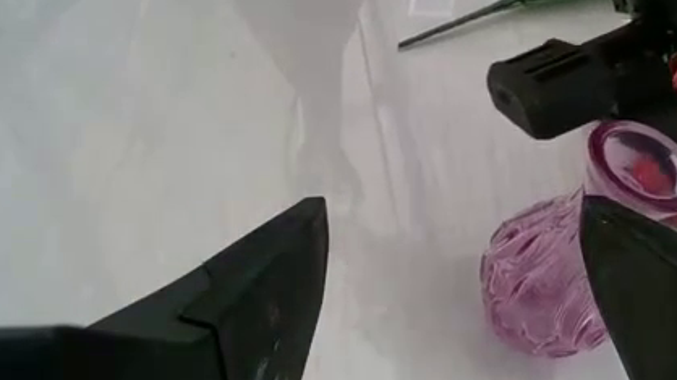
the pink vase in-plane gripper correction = right by 3.6cm and down by 8.0cm
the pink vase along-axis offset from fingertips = 7.7cm
